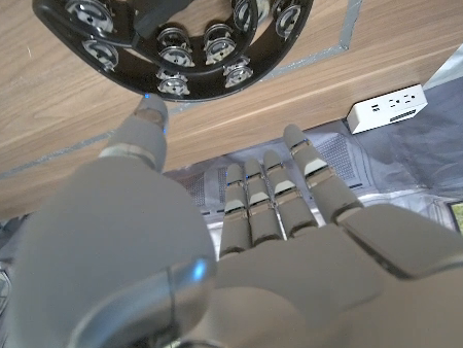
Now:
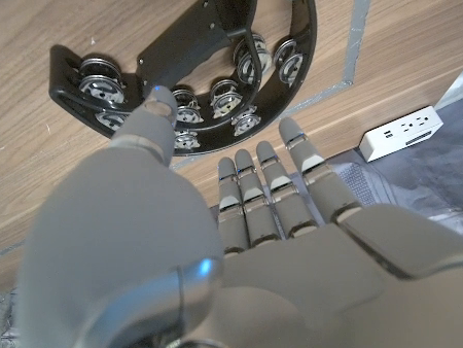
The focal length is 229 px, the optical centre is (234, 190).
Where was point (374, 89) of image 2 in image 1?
[368, 57]
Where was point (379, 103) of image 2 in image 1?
[371, 74]
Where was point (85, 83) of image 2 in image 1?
[72, 3]
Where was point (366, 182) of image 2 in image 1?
[348, 154]
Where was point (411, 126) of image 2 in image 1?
[397, 102]
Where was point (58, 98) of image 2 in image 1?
[42, 15]
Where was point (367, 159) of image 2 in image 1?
[352, 131]
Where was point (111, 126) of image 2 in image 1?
[98, 57]
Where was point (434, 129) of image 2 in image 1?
[418, 108]
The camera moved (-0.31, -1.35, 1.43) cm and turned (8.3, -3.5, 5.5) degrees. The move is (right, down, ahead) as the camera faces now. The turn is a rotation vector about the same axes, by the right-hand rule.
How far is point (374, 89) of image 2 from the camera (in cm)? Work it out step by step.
Same point in image 1: (368, 57)
Lens distortion: small, but non-square pixels can throw off triangulation
Depth ≈ 37.9 cm
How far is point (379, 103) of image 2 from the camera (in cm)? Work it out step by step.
Same point in image 1: (371, 74)
Lens distortion: small, but non-square pixels can throw off triangulation
Depth ≈ 42.7 cm
